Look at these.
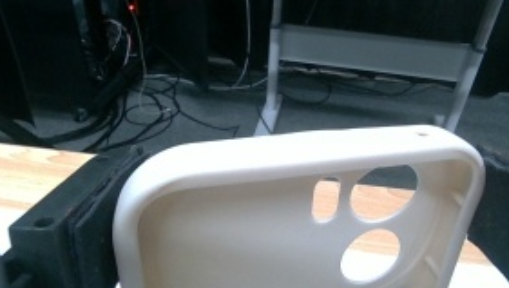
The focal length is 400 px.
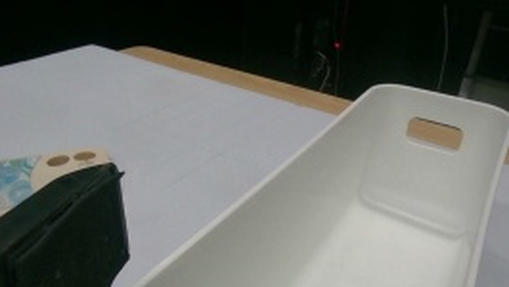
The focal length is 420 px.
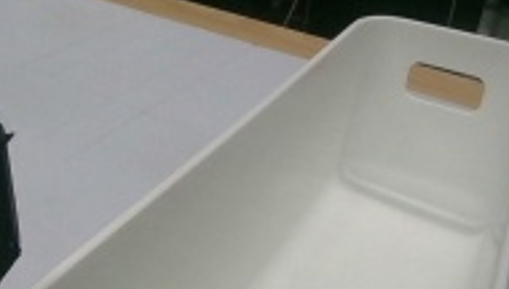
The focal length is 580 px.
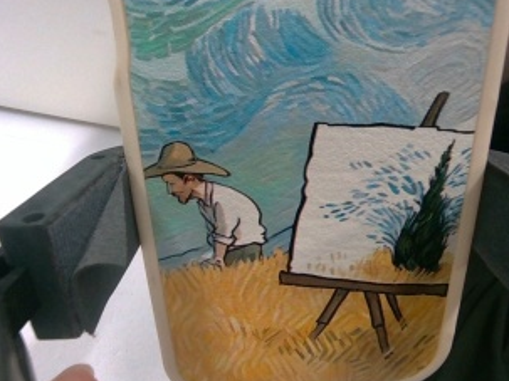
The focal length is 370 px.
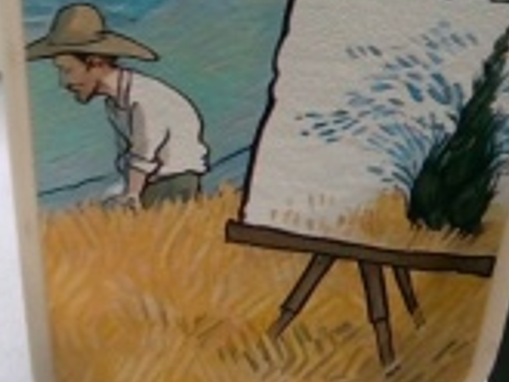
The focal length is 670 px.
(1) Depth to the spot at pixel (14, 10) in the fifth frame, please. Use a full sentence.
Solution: From the lens, the spot at pixel (14, 10) in the fifth frame is about 8 cm away.
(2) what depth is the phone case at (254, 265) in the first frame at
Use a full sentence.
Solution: Along the camera's viewing axis, the phone case at (254, 265) in the first frame is 9 cm out.
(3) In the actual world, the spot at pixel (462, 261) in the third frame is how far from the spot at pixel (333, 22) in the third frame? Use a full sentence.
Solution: Measured point to point, the spot at pixel (462, 261) in the third frame and the spot at pixel (333, 22) in the third frame are 191 cm apart.
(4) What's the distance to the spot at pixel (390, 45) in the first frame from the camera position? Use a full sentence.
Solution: The range from the camera to the spot at pixel (390, 45) in the first frame is 154 cm.
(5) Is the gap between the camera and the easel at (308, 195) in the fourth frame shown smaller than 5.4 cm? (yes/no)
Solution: no
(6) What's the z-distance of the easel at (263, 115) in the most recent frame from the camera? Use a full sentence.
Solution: The camera's distance to the easel at (263, 115) in the most recent frame comes out to 9 cm.
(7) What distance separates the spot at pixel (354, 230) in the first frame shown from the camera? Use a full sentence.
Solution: Seen from the camera, the spot at pixel (354, 230) in the first frame shown lies at a depth of 9 cm.
